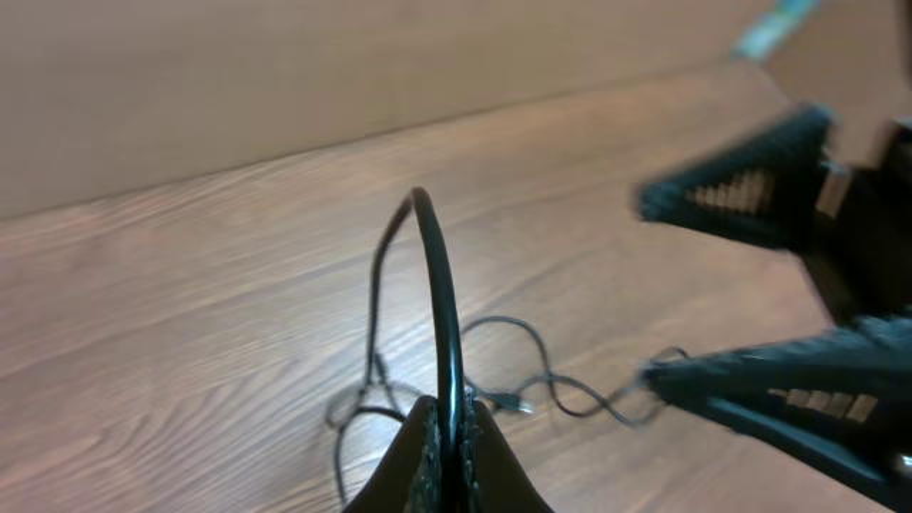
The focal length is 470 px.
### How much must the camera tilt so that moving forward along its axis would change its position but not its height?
Roughly 62 degrees

